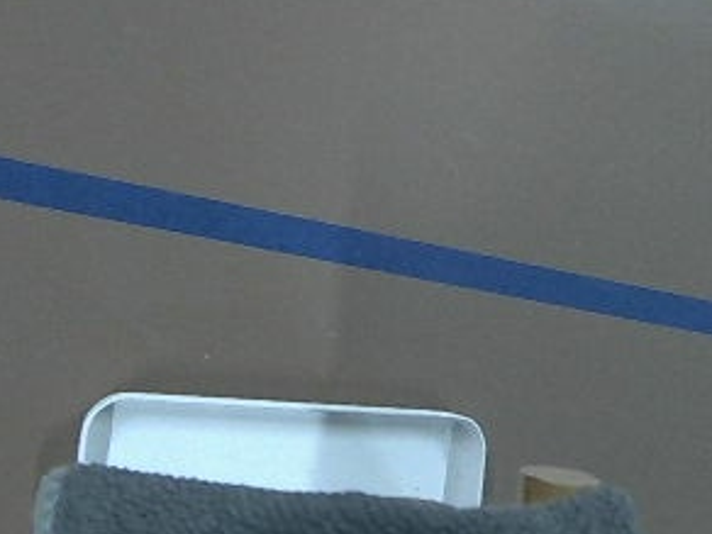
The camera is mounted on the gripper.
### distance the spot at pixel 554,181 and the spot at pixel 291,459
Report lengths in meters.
approx. 0.107 m

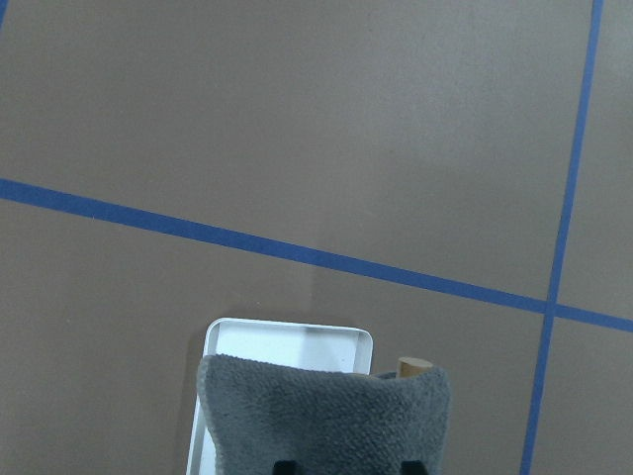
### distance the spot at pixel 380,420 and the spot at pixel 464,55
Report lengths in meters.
approx. 0.275 m

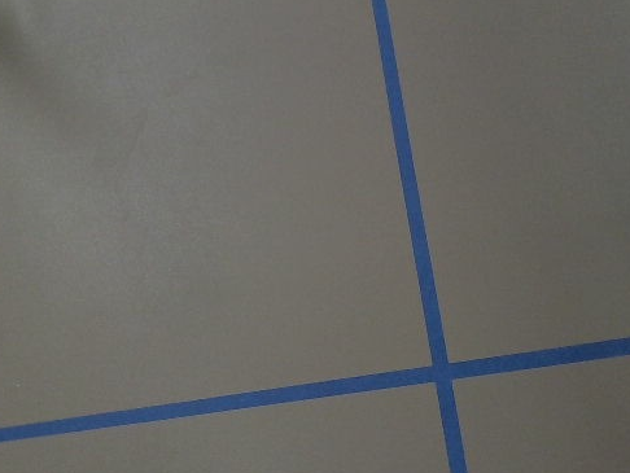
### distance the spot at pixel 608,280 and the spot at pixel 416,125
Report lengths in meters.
approx. 0.159 m

